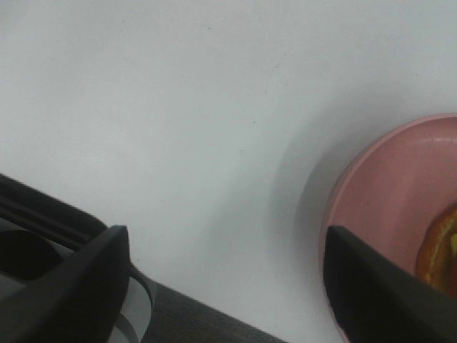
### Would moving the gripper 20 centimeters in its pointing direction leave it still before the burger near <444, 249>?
No

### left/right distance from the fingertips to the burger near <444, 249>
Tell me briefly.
15.1 centimeters right.

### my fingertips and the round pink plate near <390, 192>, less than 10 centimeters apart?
No

